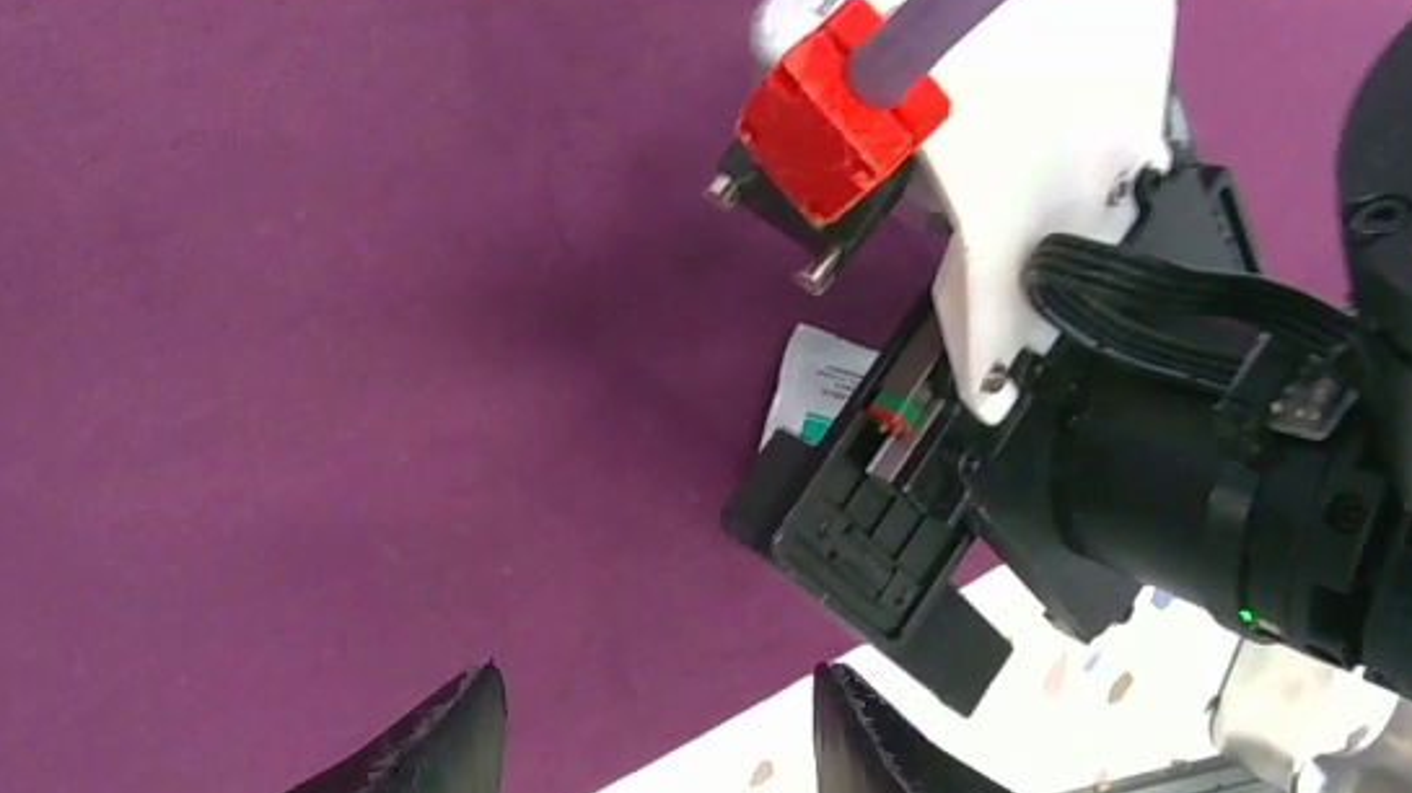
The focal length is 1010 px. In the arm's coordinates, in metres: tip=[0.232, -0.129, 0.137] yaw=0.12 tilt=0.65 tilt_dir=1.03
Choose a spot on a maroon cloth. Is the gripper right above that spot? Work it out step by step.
Maroon cloth: at (327, 340)
Spot straight below the gripper: (471, 459)
Gap right in the picture ≈ -0.030 m
Gap up in the picture ≈ 0.032 m
Picture right, in the arm's axes = (cos(yaw), sin(yaw)) = (cos(0.12), sin(0.12)) = (0.993, 0.120)
Picture up, in the arm's axes = (-sin(yaw), cos(yaw)) = (-0.120, 0.993)
Move = gap right · picture right + gap up · picture up = -0.030 · (0.993, 0.120) + 0.032 · (-0.120, 0.993) = (-0.034, 0.028) m
New position = tip + move = (0.232, -0.129) + (-0.034, 0.028) = (0.198, -0.101) m
Length of the move = √((-0.034)² + 0.028²) = 0.044 m
Lined up (within 0.02 m)? 0.044 ≥ 0.02, so no
